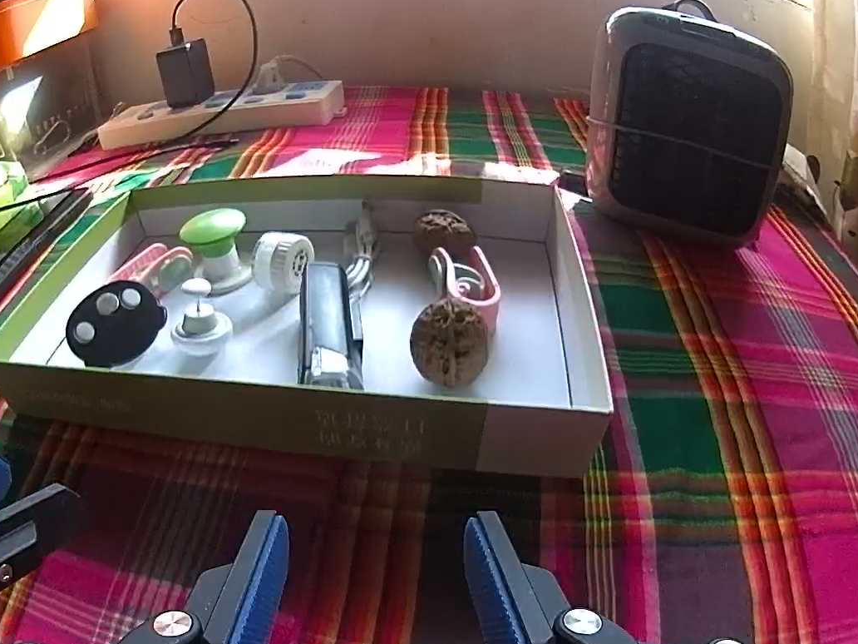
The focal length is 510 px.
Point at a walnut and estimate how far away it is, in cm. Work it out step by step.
Location: (451, 339)
Edges: (412, 330), (488, 355)
Apparent size = √((488 − 412)² + (355 − 330)²) = 80 px
Real size ≈ 2.8 cm
Distance = focal length × real size / apparent size = 510 × 2.8 / 80 = 17.9 cm
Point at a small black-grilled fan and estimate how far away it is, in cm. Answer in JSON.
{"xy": [691, 98], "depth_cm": 19.1}
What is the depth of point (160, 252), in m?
0.248
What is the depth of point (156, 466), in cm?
17.5
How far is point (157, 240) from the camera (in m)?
0.278
